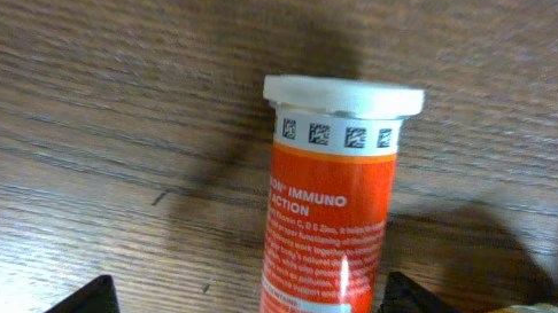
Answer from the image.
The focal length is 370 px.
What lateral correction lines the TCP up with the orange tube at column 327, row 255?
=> Just about 17mm right.
